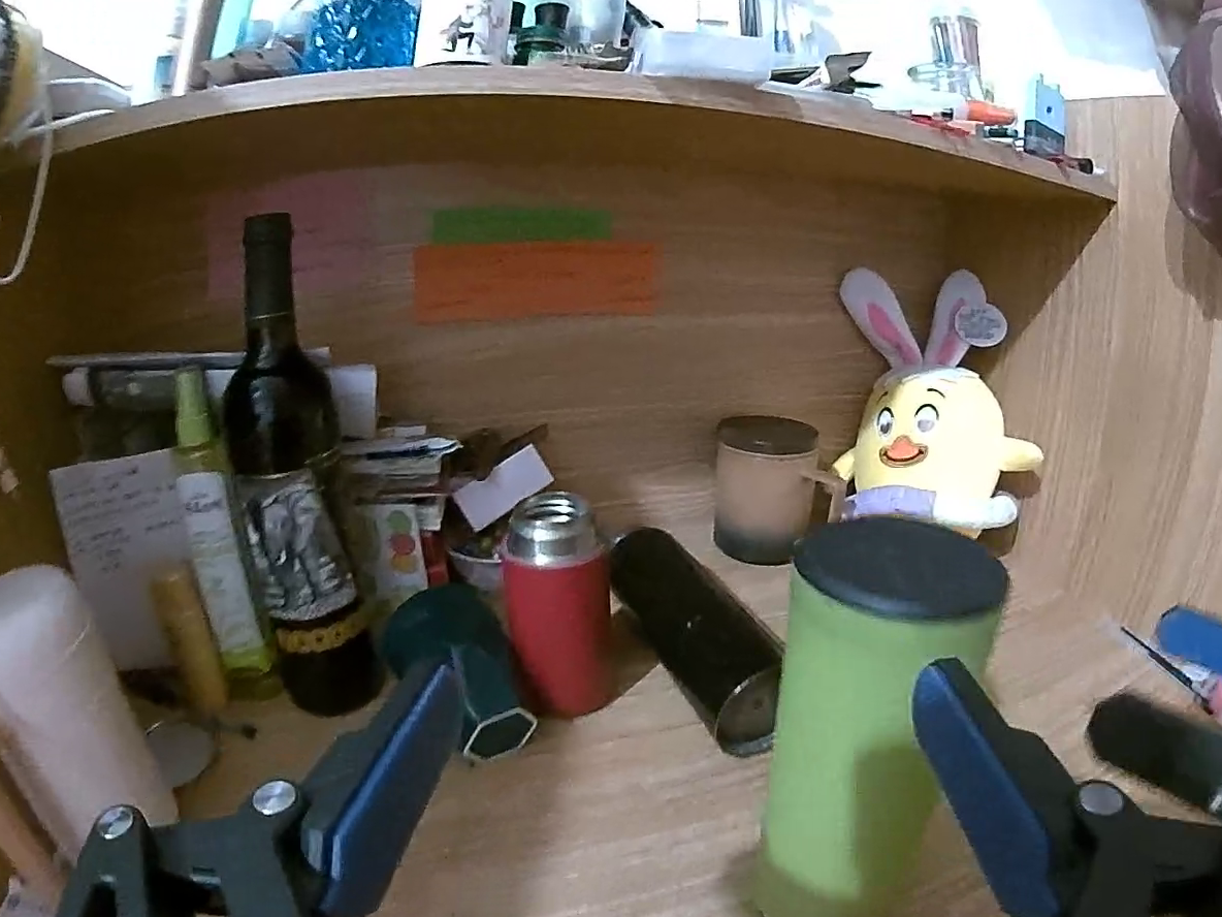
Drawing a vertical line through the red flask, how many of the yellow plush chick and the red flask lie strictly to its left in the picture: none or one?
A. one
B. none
B
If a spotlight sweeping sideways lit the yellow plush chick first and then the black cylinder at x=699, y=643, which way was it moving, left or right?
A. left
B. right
A
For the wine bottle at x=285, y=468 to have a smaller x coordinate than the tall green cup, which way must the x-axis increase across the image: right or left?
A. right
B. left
A
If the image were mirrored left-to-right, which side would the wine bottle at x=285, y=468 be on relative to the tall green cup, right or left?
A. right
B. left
A
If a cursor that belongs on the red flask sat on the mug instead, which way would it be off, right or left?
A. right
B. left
A
